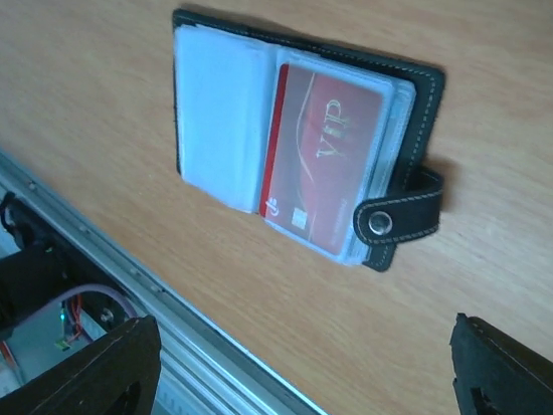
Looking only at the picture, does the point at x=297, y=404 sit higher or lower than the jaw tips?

lower

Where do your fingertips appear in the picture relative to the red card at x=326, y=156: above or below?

below

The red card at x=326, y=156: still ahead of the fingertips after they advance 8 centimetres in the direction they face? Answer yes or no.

yes

